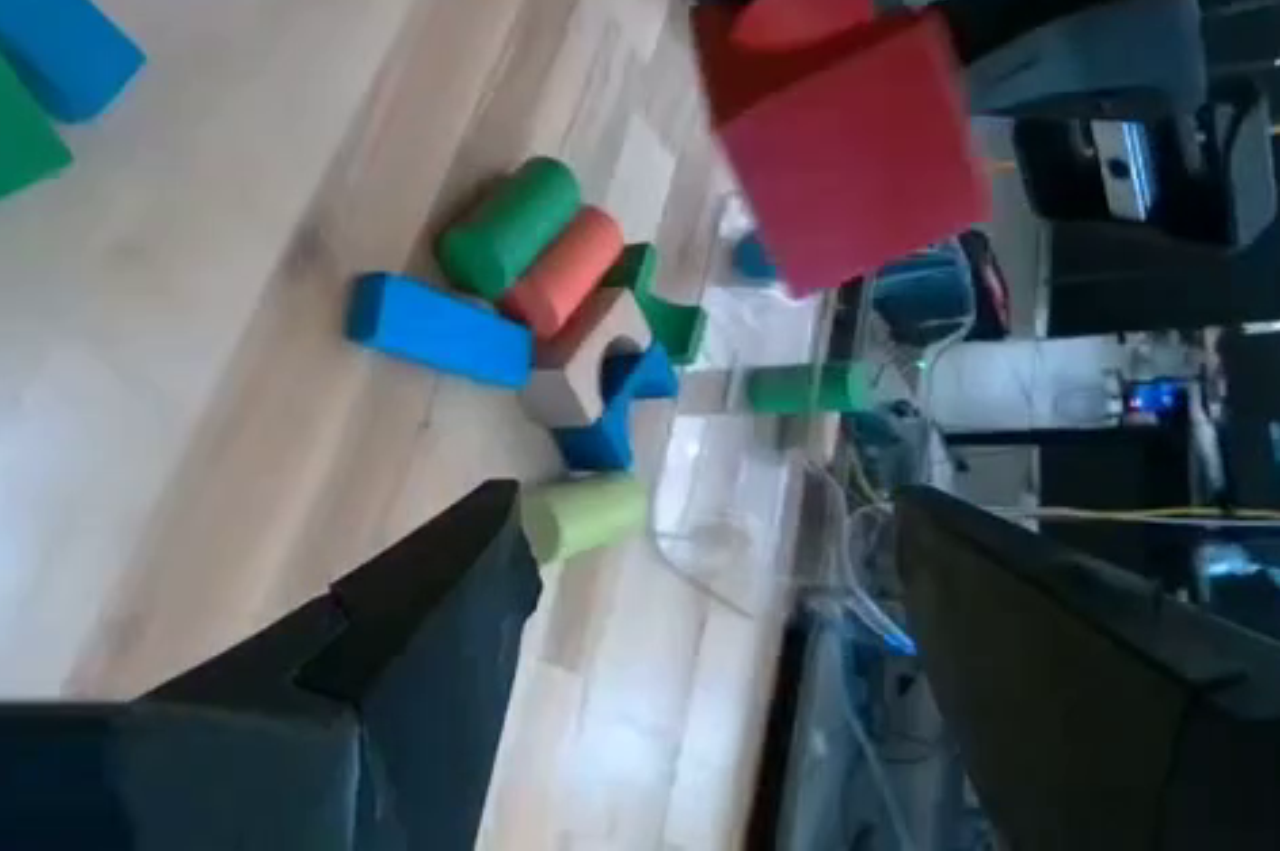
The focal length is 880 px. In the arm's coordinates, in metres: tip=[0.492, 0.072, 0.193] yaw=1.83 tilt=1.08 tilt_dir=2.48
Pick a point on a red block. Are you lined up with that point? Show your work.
Red block: pixel (836, 104)
Going straight down, the gripper lands at: (34, 527)
Gap right in the image ~ 0.007 m
Gap up in the image ~ 0.054 m
Image right, in the arm's axes = (cos(yaw), sin(yaw)) = (cos(1.83), sin(1.83)) = (-0.256, 0.967)
Image up, in the arm's axes = (-sin(yaw), cos(yaw)) = (-0.967, -0.256)
Move = gap right * image right + gap up * image up = 0.007 * (-0.256, 0.967) + 0.054 * (-0.967, -0.256) = (-0.054, -0.007) m
New position = tip + move = (0.492, 0.072) + (-0.054, -0.007) = (0.438, 0.065) m
Distance to move = sqrt((-0.054)**2 + (-0.007)**2) = 0.054 m
Lined up (within 0.02 m)? 0.054 >= 0.02, so no
